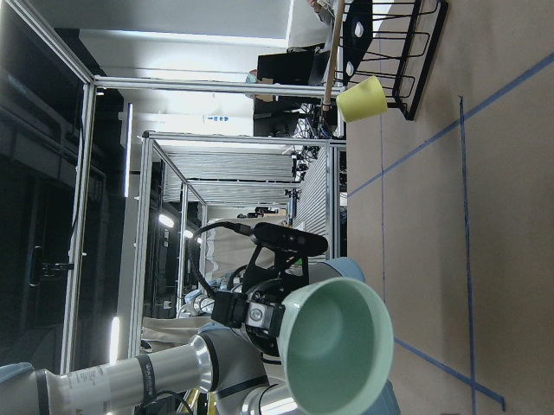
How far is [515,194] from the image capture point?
0.498 metres

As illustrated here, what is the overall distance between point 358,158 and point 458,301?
700 millimetres

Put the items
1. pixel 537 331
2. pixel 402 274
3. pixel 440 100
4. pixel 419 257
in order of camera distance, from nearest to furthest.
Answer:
pixel 537 331 → pixel 440 100 → pixel 419 257 → pixel 402 274

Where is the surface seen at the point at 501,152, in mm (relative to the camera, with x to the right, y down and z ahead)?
(295, -71, 528)

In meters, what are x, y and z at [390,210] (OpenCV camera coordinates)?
(0.269, 0.010, 0.956)

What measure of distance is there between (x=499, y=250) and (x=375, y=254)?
1.812 ft

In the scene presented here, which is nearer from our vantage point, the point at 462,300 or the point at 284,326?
the point at 284,326

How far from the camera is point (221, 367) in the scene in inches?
24.61

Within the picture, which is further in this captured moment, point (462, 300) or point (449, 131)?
point (449, 131)

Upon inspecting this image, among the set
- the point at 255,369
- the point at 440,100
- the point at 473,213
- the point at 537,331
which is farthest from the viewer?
the point at 440,100

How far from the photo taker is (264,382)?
2.129ft

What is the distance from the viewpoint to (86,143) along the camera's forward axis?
53.34 inches

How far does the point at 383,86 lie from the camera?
1010mm

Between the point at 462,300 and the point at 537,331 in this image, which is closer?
the point at 537,331

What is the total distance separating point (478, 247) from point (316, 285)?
0.327 metres

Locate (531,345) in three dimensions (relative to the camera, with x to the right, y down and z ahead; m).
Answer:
(0.292, 0.161, 0.459)

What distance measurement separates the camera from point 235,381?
62.3 cm

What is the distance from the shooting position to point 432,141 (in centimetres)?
73.5

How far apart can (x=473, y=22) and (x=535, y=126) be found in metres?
0.232

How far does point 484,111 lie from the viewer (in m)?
0.570

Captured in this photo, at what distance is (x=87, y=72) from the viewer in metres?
1.341

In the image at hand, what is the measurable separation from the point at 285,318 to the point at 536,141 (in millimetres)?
352

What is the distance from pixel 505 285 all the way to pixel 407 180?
15.01 inches
